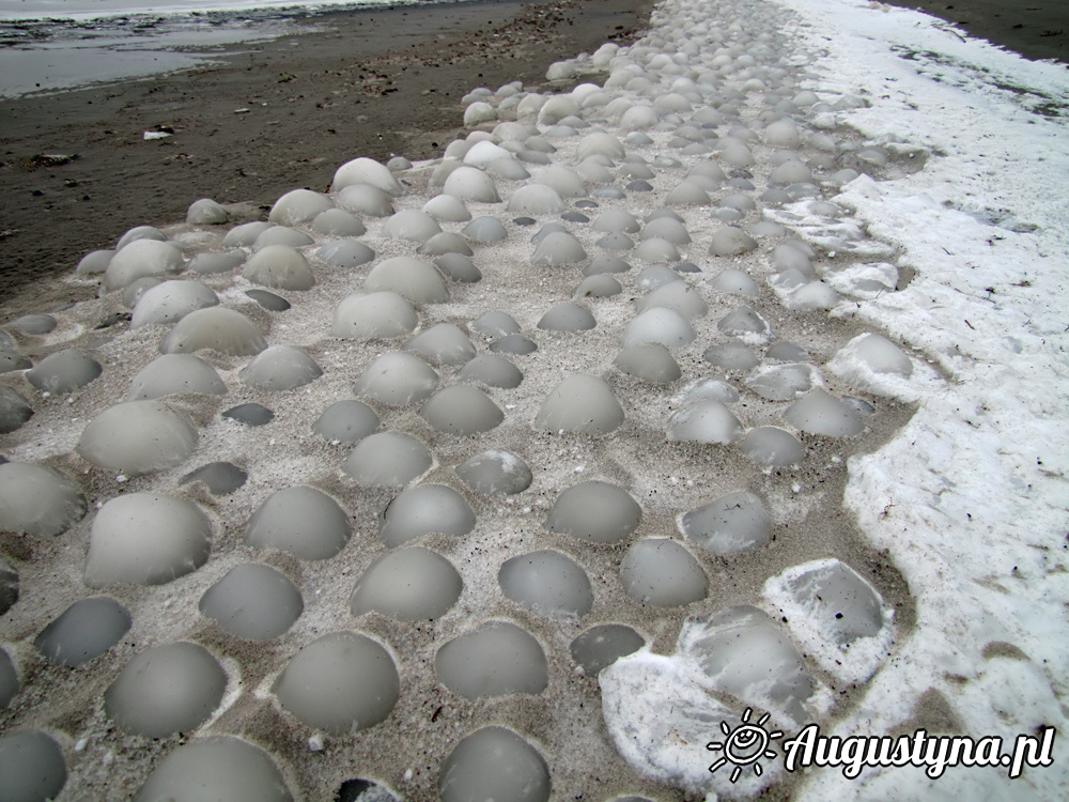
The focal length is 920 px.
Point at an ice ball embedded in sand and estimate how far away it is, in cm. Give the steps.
Pixel: (340, 683)
Endpoints: (275, 691), (398, 677)
Apparent size = √((398 - 275)² + (691 - 677)²) = 124 px
Real size ≈ 17.7 cm
Distance = focal length · real size / apparent size = 920 · 17.7 / 124 = 131.3 cm
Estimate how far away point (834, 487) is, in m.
1.728
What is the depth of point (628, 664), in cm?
138.5
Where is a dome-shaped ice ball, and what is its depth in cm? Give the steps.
Pixel: (146, 540)
Endpoints: (86, 558), (211, 525)
Apparent size = √((211 - 86)² + (558 - 525)²) = 129 px
Real size ≈ 21.4 cm
Distance = focal length · real size / apparent size = 920 · 21.4 / 129 = 152.6 cm
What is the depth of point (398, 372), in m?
1.965
